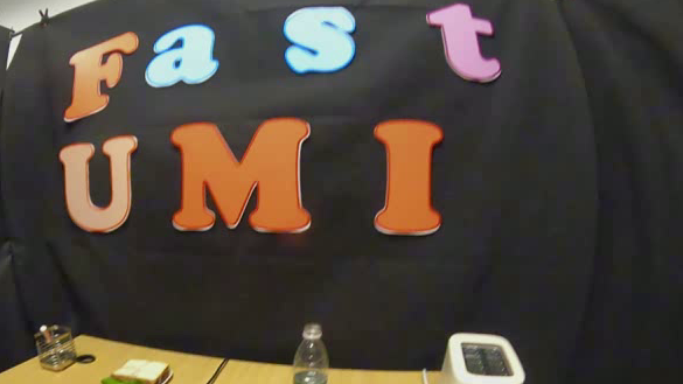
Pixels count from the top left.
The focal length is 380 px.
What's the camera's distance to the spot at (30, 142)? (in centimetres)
78.7
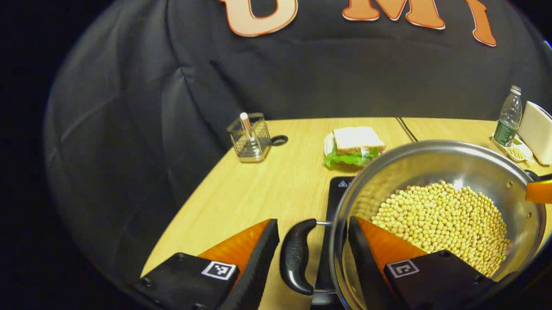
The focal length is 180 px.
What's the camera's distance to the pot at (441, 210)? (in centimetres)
13.2
